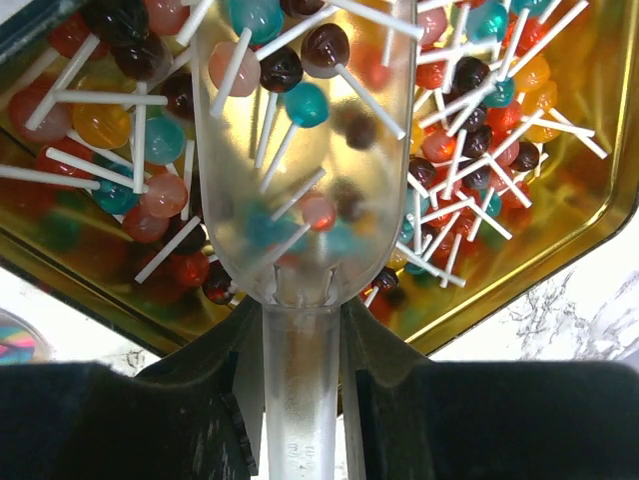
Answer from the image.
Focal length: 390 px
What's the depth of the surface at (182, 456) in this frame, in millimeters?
57
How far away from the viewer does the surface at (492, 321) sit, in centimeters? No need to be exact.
30
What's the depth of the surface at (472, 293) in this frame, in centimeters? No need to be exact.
17
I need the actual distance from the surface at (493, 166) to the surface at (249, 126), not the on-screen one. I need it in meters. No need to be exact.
0.10
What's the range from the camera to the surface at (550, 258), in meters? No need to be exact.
0.17
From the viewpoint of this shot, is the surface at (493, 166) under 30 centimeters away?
yes
